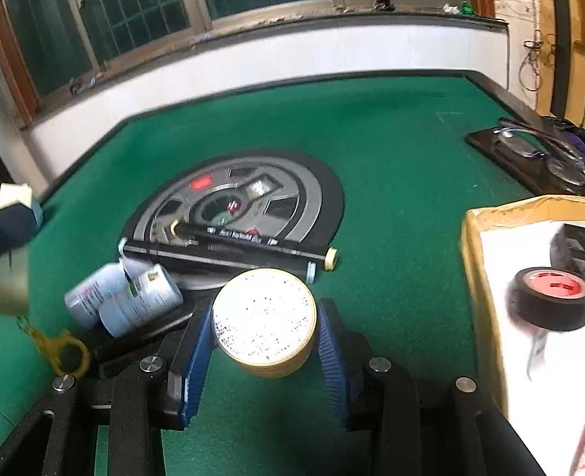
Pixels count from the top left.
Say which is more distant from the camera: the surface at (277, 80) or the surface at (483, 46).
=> I think the surface at (483, 46).
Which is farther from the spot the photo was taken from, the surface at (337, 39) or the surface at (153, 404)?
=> The surface at (337, 39), by depth.
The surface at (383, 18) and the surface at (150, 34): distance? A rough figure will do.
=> Roughly 111 cm in a straight line.
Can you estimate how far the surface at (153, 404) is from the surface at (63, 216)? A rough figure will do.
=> They're about 42 cm apart.
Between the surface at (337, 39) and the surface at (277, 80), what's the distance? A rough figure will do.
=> The distance is about 66 cm.
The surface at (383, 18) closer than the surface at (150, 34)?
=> yes
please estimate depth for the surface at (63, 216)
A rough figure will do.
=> Looks like 34 cm.
